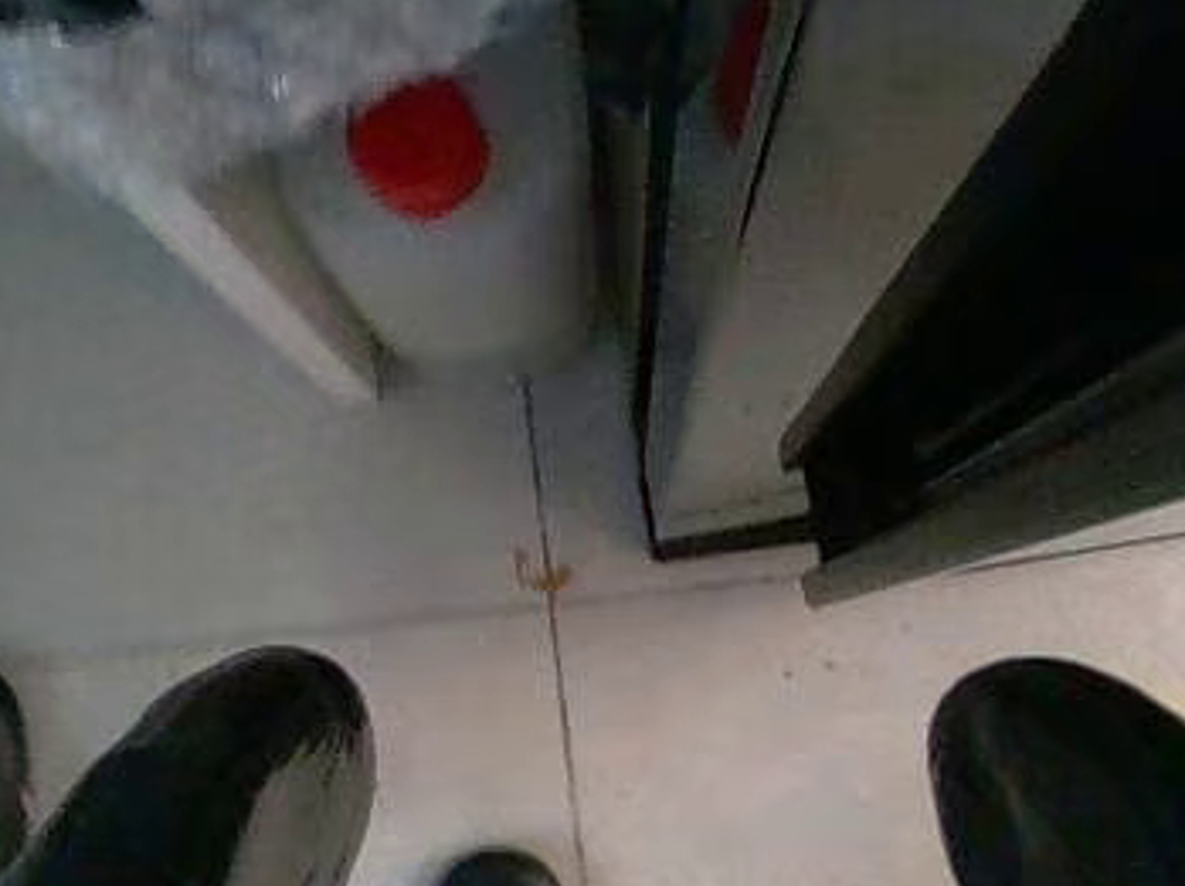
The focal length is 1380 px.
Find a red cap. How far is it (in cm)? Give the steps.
Location: (449, 201)
Endpoints: (359, 185), (484, 122)
Apparent size = √((484 − 359)² + (185 − 122)²) = 140 px
True size ≈ 4.1 cm
Depth = focal length × true size ÷ apparent size = 1380 × 4.1 ÷ 140 = 40.4 cm
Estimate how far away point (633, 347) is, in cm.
55.6
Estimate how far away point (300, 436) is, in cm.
64.0
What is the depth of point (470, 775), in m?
0.631
